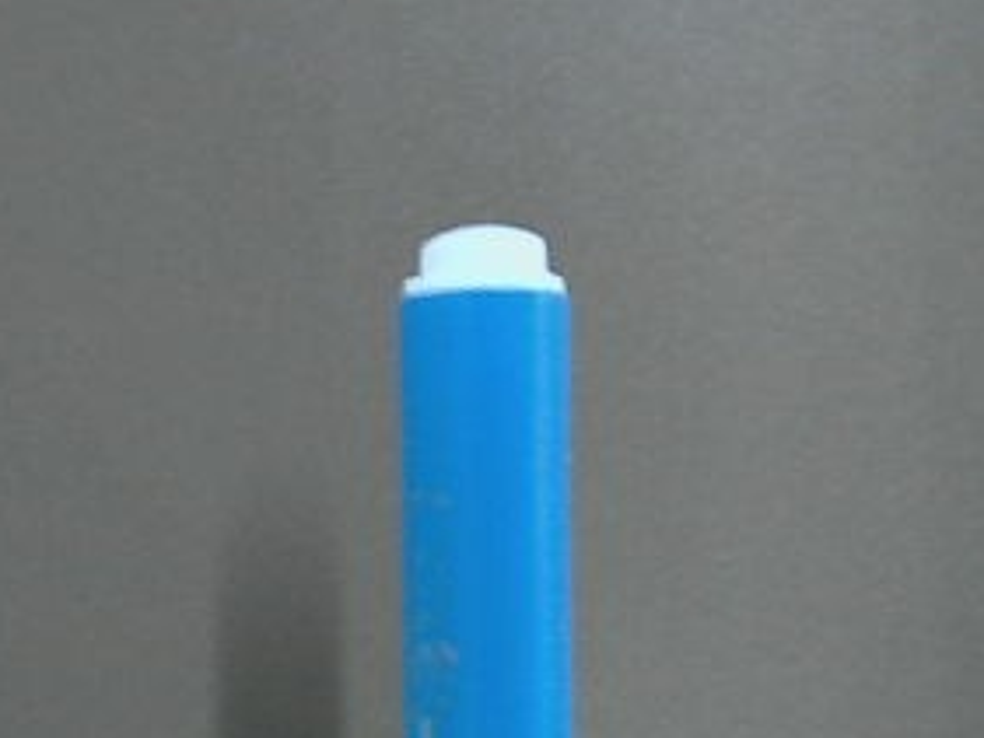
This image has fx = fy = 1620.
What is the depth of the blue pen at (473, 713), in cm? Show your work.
True span ≈ 1.3 cm
Endpoints: (408, 714), (569, 713)
Span in pixels = √((569 - 408)² + (714 - 713)²) = 161 px
Distance from the camera = focal length · true span / span in pixels = 1620 · 1.3 / 161 = 13.1 cm
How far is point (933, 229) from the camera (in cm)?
20.9
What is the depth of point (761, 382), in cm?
20.6
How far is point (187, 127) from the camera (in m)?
0.21
